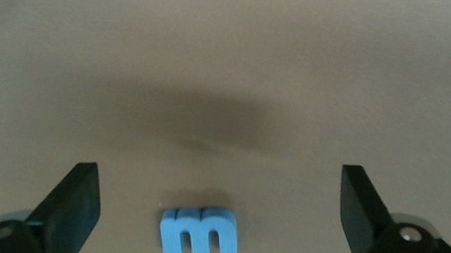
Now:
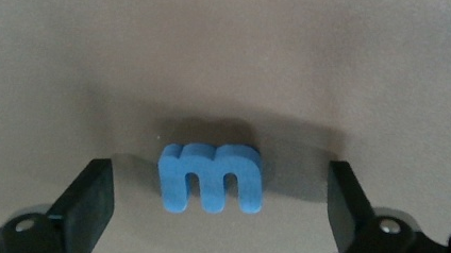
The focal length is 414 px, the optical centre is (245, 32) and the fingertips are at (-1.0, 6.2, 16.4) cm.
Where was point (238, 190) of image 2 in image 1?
[219, 243]
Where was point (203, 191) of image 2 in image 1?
[193, 245]
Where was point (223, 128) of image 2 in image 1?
[208, 195]
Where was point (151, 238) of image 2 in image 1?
out of view
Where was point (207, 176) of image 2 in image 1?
[196, 233]
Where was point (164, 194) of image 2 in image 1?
[164, 247]
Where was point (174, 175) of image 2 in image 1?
[172, 233]
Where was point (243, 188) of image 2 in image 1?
[222, 241]
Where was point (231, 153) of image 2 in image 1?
[213, 215]
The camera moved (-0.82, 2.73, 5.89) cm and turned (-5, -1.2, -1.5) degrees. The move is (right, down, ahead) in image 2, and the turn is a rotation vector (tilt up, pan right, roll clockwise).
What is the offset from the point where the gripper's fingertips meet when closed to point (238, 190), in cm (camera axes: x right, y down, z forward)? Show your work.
In image 1: (219, 243)
Lens distortion: small, but the point shifts too little to triangulate reliably
Estimated depth ≈ 15.6 cm
Right of the camera = (x - centre x) * depth / focal length = (238 - 245) * 15.6 / 414 = -0.3 cm
Down from the camera = (y - centre y) * depth / focal length = (190 - 32) * 15.6 / 414 = 6.0 cm
From the fingertips = (right, down, depth) - fingertips = (-0.3, 6.0, 15.6) - (-1.0, 6.2, 16.4) = (0.7, -0.2, -0.8) cm
Between the fingers? yes
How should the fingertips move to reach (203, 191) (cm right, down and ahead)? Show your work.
In image 1: (193, 245)
Lens distortion: small
With the camera's turn undone = (193, 245) rotated by (5, 1.2, 1.5) degrees = (199, 199)
Parallax in y = 199 - 191 = 8 px, too small to triangulate
Estimated depth ≈ 14.7 cm
Right of the camera = (x - centre x) * depth / focal length = (203 - 245) * 14.7 / 414 = -1.5 cm
Down from the camera = (y - centre y) * depth / focal length = (191 - 32) * 14.7 / 414 = 5.6 cm
From the fingertips = (right, down, depth) - fingertips = (-1.5, 5.6, 14.7) - (-1.0, 6.2, 16.4) = (-0.5, -0.6, -1.7) cm
Between the fingers? yes
